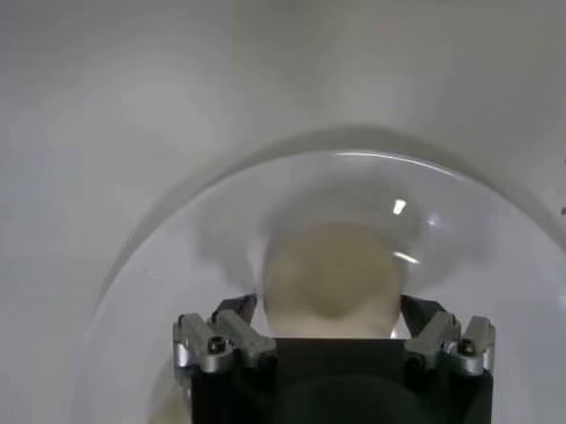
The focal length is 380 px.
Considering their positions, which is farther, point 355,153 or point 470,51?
point 470,51

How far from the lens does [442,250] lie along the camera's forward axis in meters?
0.226

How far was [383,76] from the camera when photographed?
0.814 ft

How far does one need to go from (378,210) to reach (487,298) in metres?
0.087

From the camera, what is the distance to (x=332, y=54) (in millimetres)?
253

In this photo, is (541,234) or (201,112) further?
(201,112)

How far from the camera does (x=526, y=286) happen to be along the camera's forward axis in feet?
0.719

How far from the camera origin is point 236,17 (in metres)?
0.261

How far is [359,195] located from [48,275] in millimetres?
206

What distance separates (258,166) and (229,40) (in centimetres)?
9.8

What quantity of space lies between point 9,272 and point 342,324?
21.7 cm

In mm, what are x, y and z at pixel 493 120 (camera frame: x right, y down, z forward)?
(140, -61, 239)

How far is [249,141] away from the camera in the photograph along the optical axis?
0.827 ft

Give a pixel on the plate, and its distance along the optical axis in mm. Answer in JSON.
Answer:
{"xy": [168, 265], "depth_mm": 229}

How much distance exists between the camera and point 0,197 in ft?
0.859

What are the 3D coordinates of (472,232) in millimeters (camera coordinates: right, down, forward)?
(116, 12, 222)

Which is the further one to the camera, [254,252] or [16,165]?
[16,165]

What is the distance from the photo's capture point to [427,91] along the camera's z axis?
0.245 metres
